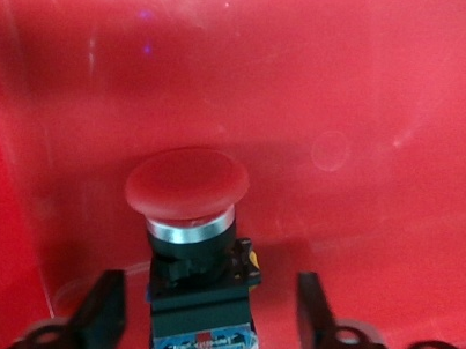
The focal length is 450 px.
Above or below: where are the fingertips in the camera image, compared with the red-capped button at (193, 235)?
below
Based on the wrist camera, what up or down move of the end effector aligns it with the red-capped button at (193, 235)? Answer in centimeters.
3.2 up
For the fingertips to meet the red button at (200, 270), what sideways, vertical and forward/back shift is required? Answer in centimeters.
0.1 to the left, then 1.9 up, then 2.4 back
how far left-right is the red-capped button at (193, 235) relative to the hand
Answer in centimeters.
0.3 to the left
